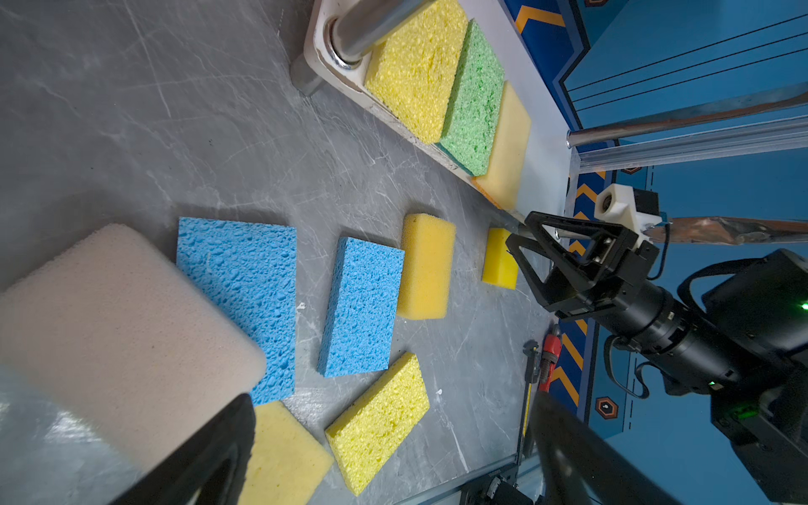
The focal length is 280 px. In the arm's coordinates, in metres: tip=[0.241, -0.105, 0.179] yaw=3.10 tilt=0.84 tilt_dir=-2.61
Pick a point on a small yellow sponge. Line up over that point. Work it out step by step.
Small yellow sponge: at (371, 428)
Where the gripper would land: (250, 319)
Gap right in the picture ≈ 0.116 m
Gap up in the picture ≈ -0.131 m
Picture right, in the arm's axes = (cos(yaw), sin(yaw)) = (cos(3.10), sin(3.10)) = (-0.999, 0.042)
Picture up, in the arm's axes = (-sin(yaw), cos(yaw)) = (-0.042, -0.999)
Move = gap right × picture right + gap up × picture up = 0.116 × (-0.999, 0.042) + (-0.131) × (-0.042, -0.999) = (-0.110, 0.136) m
New position = tip + move = (0.241, -0.105) + (-0.110, 0.136) = (0.131, 0.031) m
Distance to move = √((-0.110)² + 0.136²) = 0.175 m
Lined up before moving (within 0.02 m)? 0.175 ≥ 0.02, so no
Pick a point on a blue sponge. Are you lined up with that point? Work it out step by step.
Blue sponge: at (357, 335)
Where the gripper would land: (250, 319)
Gap right in the picture ≈ 0.099 m
Gap up in the picture ≈ -0.036 m
Picture right, in the arm's axes = (cos(yaw), sin(yaw)) = (cos(3.10), sin(3.10)) = (-0.999, 0.042)
Picture up, in the arm's axes = (-sin(yaw), cos(yaw)) = (-0.042, -0.999)
Move = gap right × picture right + gap up × picture up = 0.099 × (-0.999, 0.042) + (-0.036) × (-0.042, -0.999) = (-0.097, 0.040) m
New position = tip + move = (0.241, -0.105) + (-0.097, 0.040) = (0.144, -0.065) m
Distance to move = √((-0.097)² + 0.040²) = 0.105 m
Lined up (within 0.02 m)? 0.105 ≥ 0.02, so no
